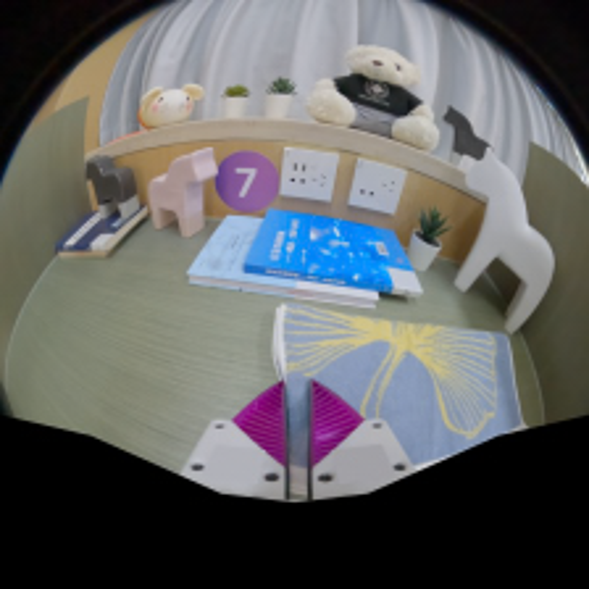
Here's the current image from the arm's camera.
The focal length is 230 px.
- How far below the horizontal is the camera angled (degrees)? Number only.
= 44
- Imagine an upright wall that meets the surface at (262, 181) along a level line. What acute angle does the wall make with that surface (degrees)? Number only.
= 2
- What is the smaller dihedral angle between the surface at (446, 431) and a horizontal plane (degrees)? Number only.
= 0
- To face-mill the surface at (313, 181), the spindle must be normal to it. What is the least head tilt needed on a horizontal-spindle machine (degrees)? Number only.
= 1
